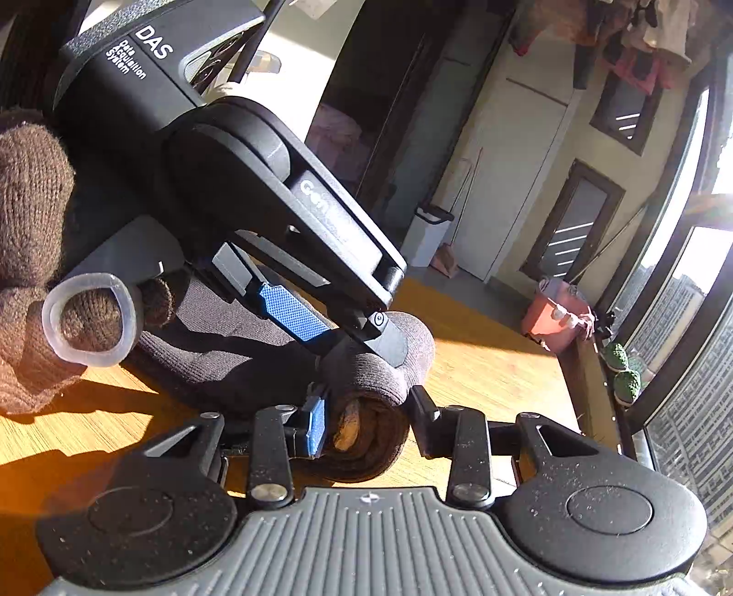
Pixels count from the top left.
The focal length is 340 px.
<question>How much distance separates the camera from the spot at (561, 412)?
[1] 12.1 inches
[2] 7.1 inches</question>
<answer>1</answer>
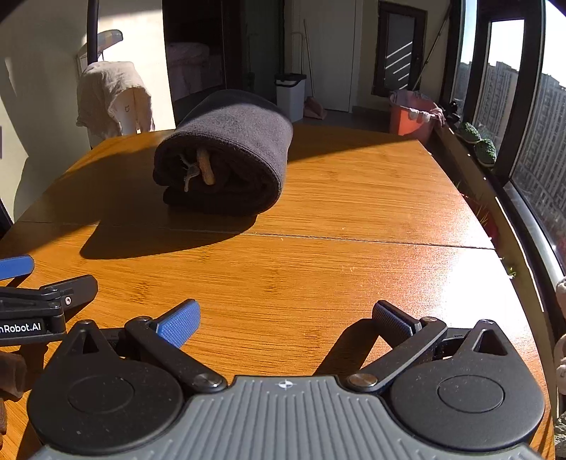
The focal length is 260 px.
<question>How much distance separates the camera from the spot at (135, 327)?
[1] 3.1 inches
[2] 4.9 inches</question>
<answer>1</answer>
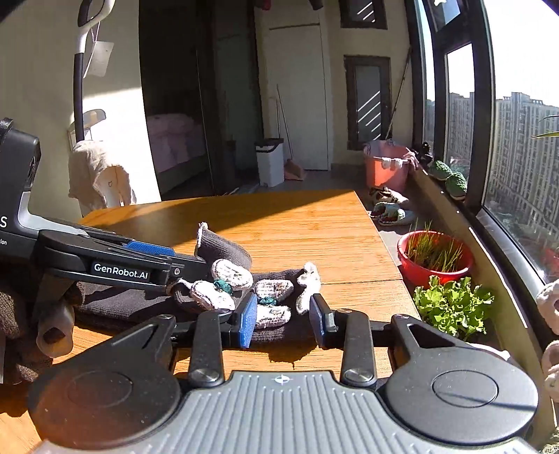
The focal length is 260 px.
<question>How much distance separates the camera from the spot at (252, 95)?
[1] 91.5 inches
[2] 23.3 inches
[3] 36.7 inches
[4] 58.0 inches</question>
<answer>1</answer>
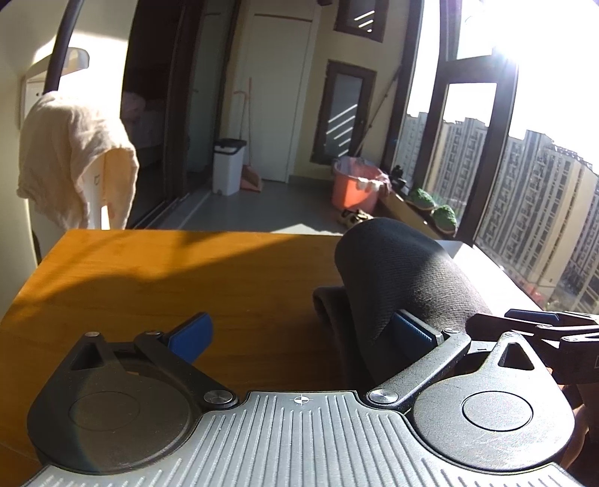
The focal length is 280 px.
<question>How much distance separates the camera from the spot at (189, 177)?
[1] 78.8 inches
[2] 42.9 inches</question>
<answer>1</answer>
